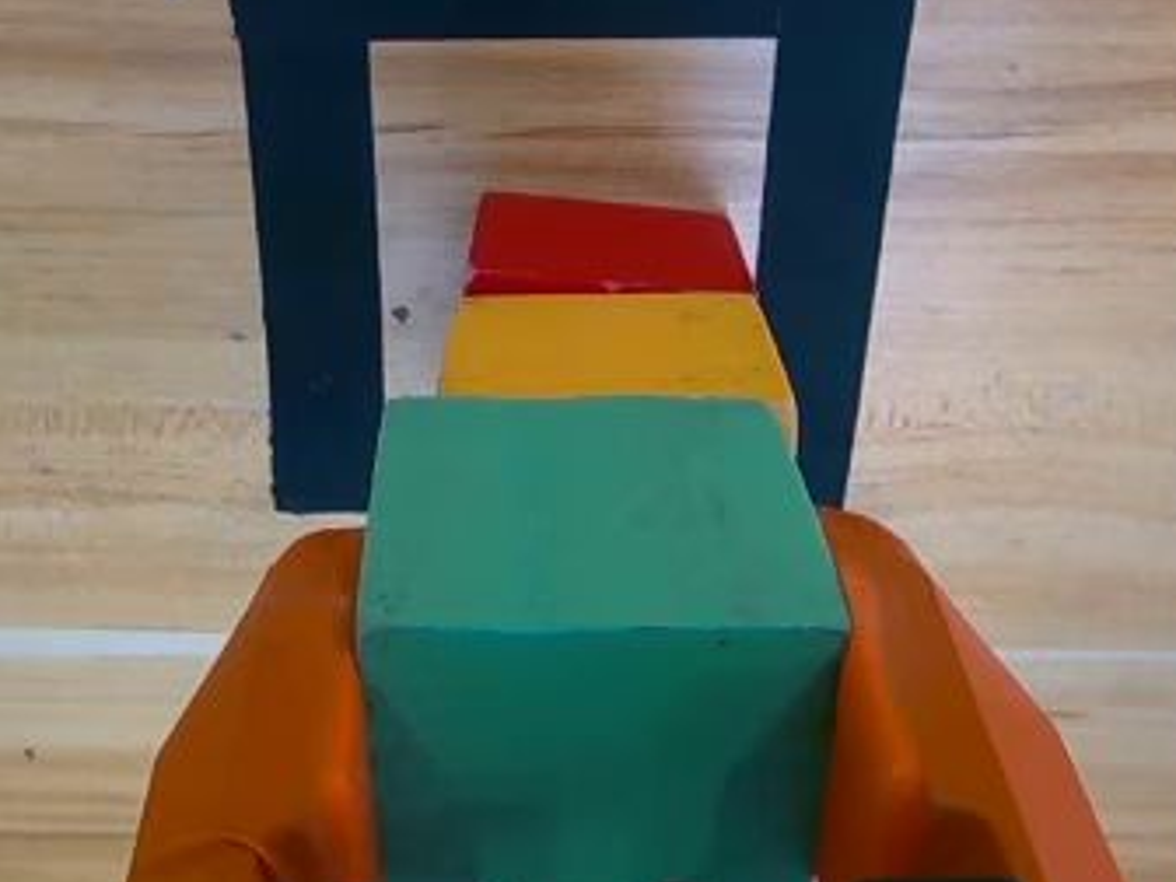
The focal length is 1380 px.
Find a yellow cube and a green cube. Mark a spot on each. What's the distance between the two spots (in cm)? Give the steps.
Yellow cube: pixel (519, 344), depth ~ 16.6 cm
Green cube: pixel (607, 621), depth ~ 11.5 cm
Difference in the image plane ~ 2.9 cm
Depth difference = 16.6 - 11.5 = 5.1 cm
Total distance = sqrt(difference in the image plane**2 + depth difference**2) = sqrt(2.9**2 + 5.1**2) = 5.9 cm
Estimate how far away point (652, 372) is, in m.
0.160
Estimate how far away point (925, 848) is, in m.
0.101
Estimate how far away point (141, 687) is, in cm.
26.9
